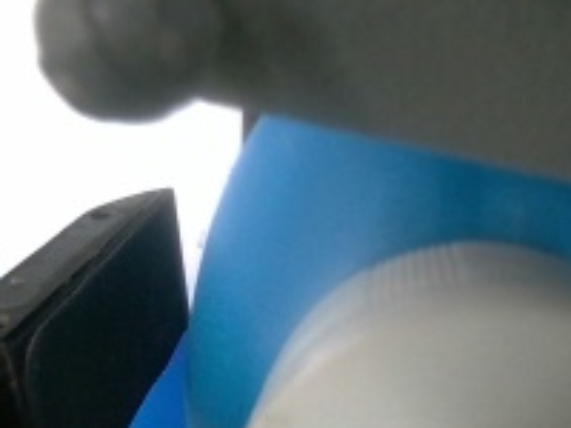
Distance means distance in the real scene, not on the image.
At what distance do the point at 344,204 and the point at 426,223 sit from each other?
12 mm

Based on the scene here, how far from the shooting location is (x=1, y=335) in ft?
0.278

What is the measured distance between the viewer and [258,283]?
9.8 centimetres

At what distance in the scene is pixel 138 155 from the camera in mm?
381

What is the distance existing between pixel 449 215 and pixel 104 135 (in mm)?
334

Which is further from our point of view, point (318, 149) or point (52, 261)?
point (52, 261)

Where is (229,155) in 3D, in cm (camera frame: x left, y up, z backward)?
(3.1, 3.4, -37.1)

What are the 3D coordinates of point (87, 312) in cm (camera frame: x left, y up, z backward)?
(2.8, -1.4, -9.9)

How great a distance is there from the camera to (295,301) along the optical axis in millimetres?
94

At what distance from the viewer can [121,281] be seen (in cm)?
10.8

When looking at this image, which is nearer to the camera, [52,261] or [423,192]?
[423,192]

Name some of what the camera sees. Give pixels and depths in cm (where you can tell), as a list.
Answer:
- bottle [364, 218]: 8.6 cm
- white ribbed cap [478, 403]

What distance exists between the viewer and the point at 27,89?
1.263ft

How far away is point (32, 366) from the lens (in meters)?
0.087

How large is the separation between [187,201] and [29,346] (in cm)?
29.8

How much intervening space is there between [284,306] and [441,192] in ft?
0.102

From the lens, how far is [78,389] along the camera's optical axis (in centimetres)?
9.8
